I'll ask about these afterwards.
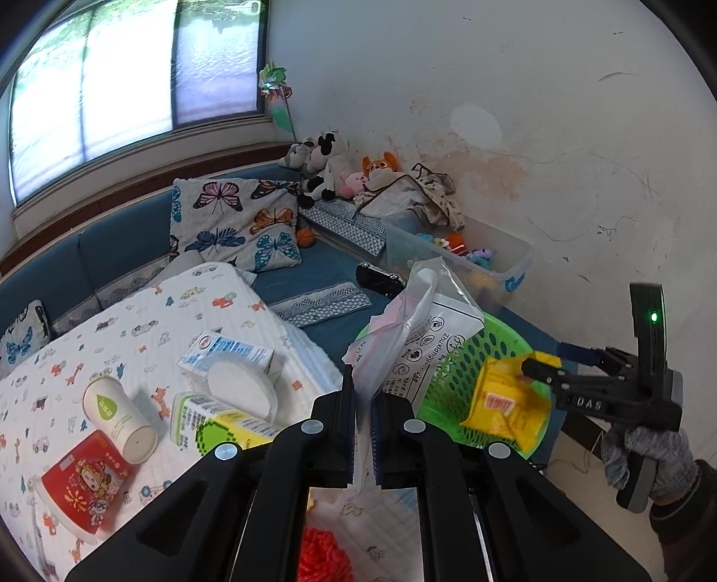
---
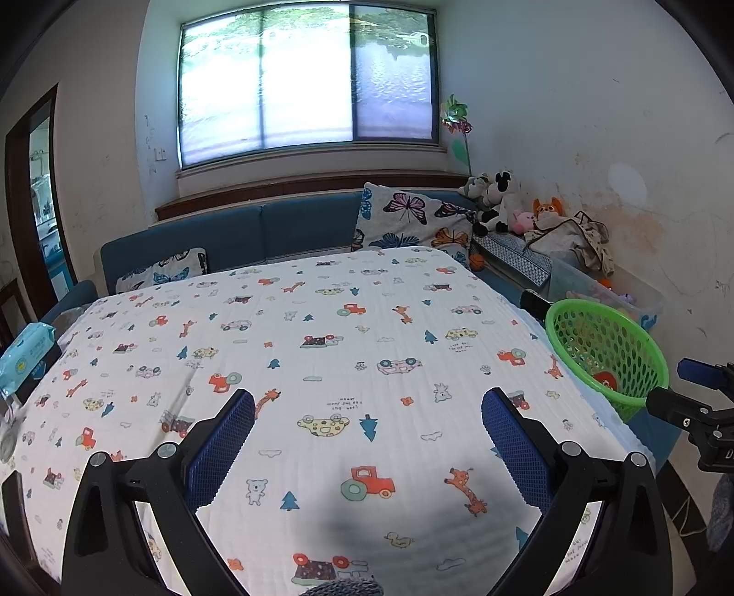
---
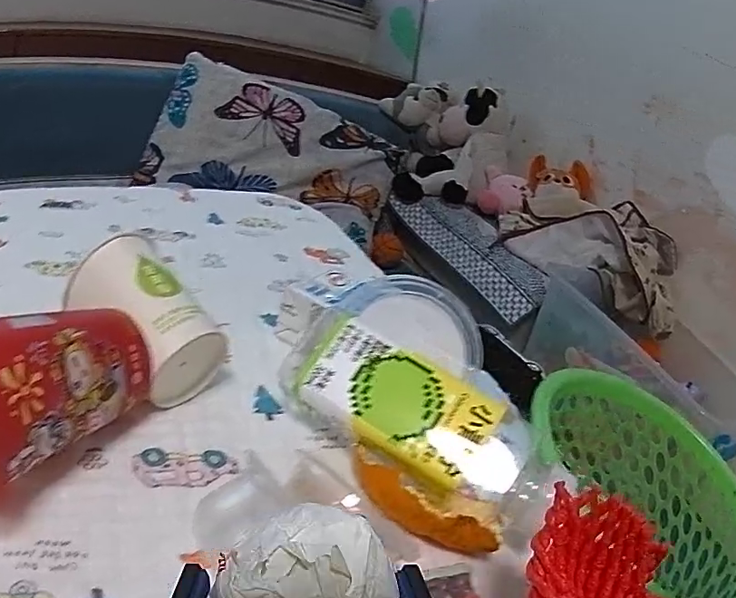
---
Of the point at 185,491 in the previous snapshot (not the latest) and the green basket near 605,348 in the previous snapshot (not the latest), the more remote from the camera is the green basket near 605,348 in the previous snapshot (not the latest).
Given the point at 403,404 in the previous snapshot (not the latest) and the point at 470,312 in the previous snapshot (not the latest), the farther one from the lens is the point at 470,312 in the previous snapshot (not the latest).
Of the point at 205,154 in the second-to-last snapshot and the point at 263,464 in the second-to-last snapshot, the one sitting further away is the point at 205,154 in the second-to-last snapshot.
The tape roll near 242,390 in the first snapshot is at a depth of 24.4 cm.
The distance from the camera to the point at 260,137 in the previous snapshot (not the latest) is 169.3 cm.
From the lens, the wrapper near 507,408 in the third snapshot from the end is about 23.9 cm away.
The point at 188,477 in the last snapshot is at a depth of 25.1 cm.
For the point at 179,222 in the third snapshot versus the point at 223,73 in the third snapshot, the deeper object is the point at 223,73 in the third snapshot.
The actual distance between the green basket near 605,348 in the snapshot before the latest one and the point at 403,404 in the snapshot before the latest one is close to 48.5 cm.
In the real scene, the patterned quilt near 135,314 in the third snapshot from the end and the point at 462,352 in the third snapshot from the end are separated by 58.9 cm, point to point.
